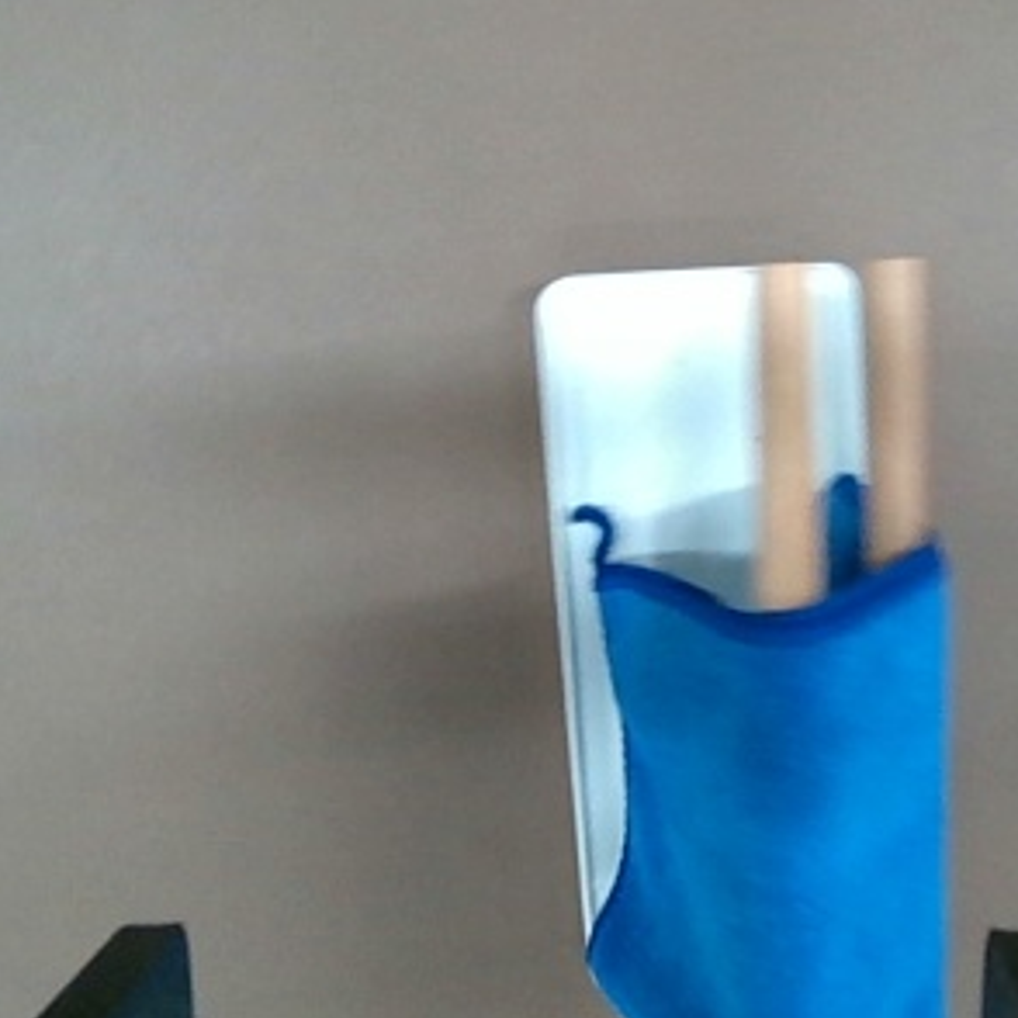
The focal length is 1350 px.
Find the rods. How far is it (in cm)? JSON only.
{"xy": [898, 389], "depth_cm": 36.0}
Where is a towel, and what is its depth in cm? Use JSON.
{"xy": [780, 856], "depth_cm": 34.1}
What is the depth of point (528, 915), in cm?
45.4
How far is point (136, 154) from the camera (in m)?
0.40
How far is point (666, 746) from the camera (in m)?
0.37
